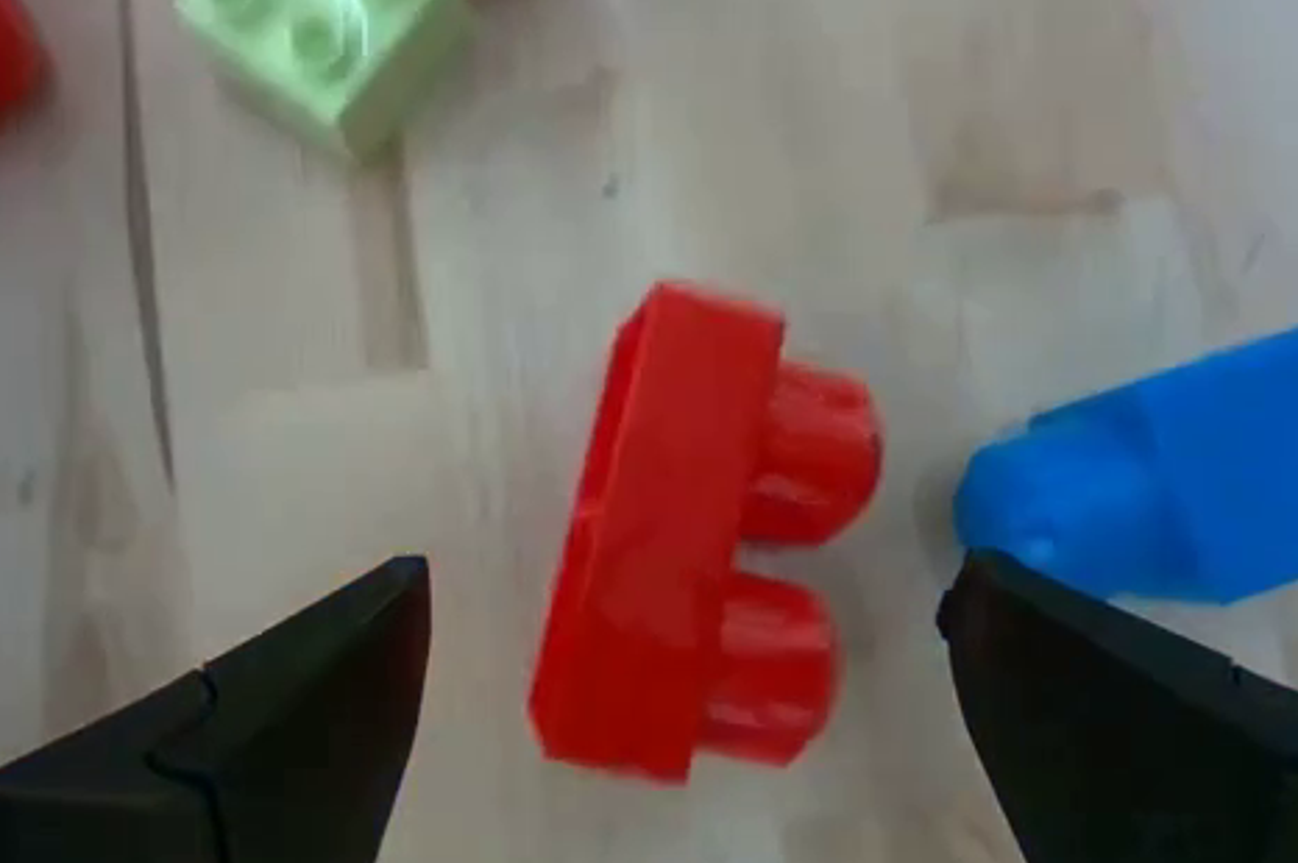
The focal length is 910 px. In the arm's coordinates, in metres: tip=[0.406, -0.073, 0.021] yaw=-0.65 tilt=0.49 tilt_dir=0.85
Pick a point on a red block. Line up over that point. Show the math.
Red block: at (694, 538)
Going straight down, the gripper lands at: (682, 587)
Error right in the picture ≈ 0.002 m
Error up in the picture ≈ 0.006 m
Picture right, in the arm's axes = (cos(yaw), sin(yaw)) = (cos(-0.65), sin(-0.65)) = (0.796, -0.605)
Picture up, in the arm's axes = (-sin(yaw), cos(yaw)) = (0.605, 0.796)
Move = error right * picture right + error up * picture up = 0.002 * (0.796, -0.605) + 0.006 * (0.605, 0.796) = (0.005, 0.004) m
Target = tip + move = (0.406, -0.073) + (0.005, 0.004) = (0.411, -0.069) m
Length of the move = sqrt(0.005^2 + 0.004^2) = 0.006 m
Lined up before moving (within 0.02 m)? 0.006 < 0.02, so yes
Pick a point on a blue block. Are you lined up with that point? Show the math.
Blue block: at (1224, 449)
Going straight down, the gripper lands at: (682, 587)
Error right in the picture ≈ 0.072 m
Error up in the picture ≈ 0.017 m
Picture right, in the arm's axes = (cos(yaw), sin(yaw)) = (cos(-0.65), sin(-0.65)) = (0.796, -0.605)
Picture up, in the arm's axes = (-sin(yaw), cos(yaw)) = (0.605, 0.796)
Move = error right * picture right + error up * picture up = 0.072 * (0.796, -0.605) + 0.017 * (0.605, 0.796) = (0.068, -0.030) m
Target = tip + move = (0.406, -0.073) + (0.068, -0.030) = (0.474, -0.103) m
Length of the move = sqrt(0.068^2 + (-0.030)^2) = 0.074 m
Lined up (within 0.02 m)? 0.074 >= 0.02, so no
